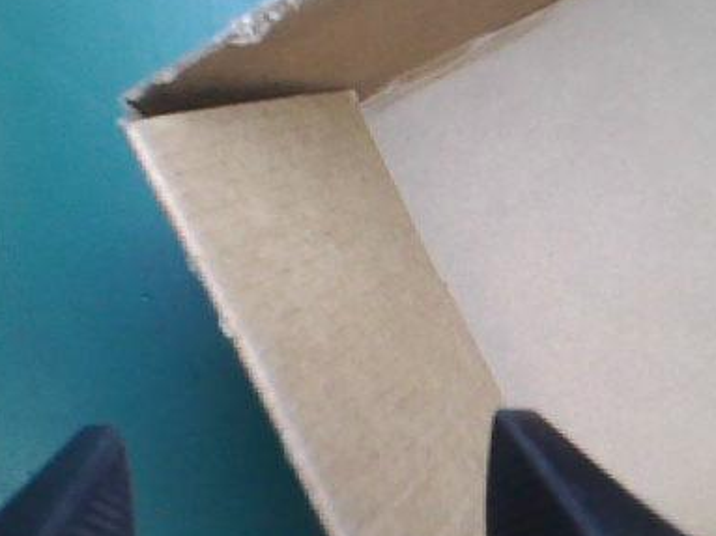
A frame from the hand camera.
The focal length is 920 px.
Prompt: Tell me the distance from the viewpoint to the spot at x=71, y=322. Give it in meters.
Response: roughly 0.287 meters

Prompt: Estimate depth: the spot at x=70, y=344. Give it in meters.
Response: roughly 0.287 meters

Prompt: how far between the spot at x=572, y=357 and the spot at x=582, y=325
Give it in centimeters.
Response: roughly 1.0 centimeters

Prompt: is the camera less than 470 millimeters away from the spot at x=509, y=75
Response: yes

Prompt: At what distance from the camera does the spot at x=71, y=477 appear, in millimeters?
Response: roughly 99 millimeters

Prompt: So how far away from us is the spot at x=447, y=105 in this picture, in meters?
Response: roughly 0.280 meters

